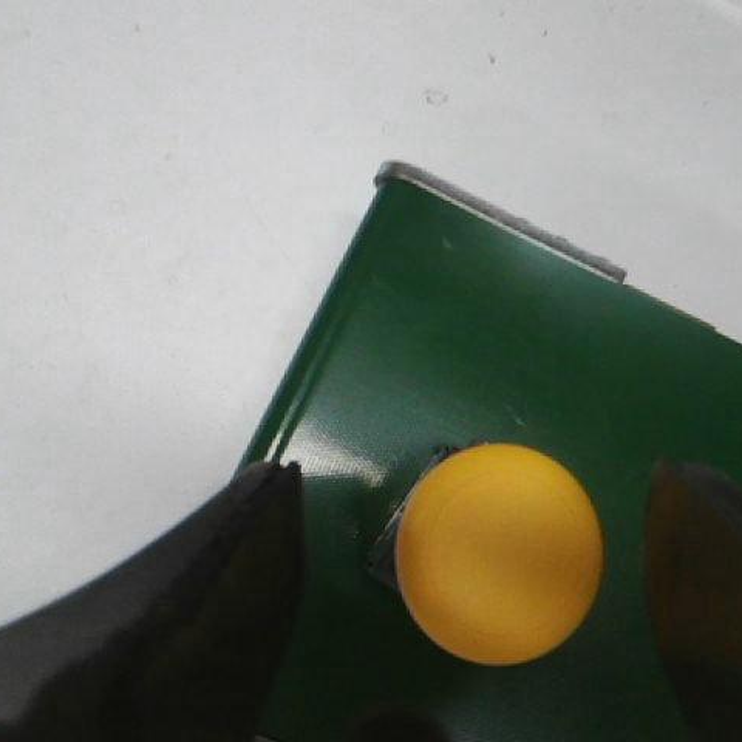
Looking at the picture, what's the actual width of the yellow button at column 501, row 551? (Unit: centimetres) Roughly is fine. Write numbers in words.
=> four centimetres
